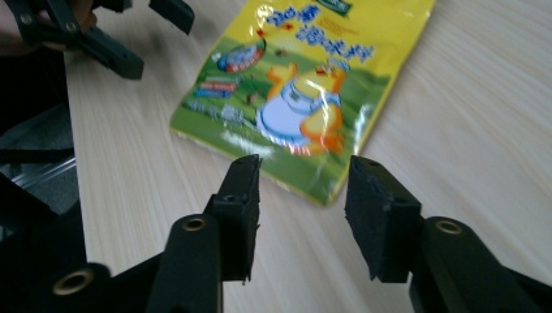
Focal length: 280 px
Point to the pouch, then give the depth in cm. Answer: (302,91), 18.8 cm
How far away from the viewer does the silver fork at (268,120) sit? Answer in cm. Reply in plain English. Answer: I don't see any silver fork in this image.
